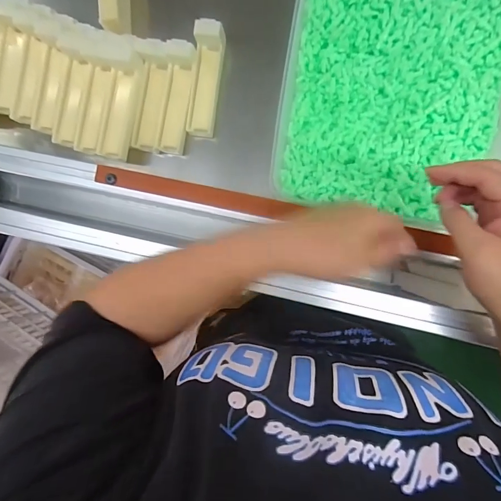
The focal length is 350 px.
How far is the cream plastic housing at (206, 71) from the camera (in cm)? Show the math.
Edges: (210, 18), (201, 137)
Actual size: about 16.4 cm
Size in pixels = sqrt((210 - 201)^2 + (137 - 18)^2) = 119 px
Distance from the camera = focal length * actual size / size in pixels = 350 * 16.4 / 119 = 48.2 cm
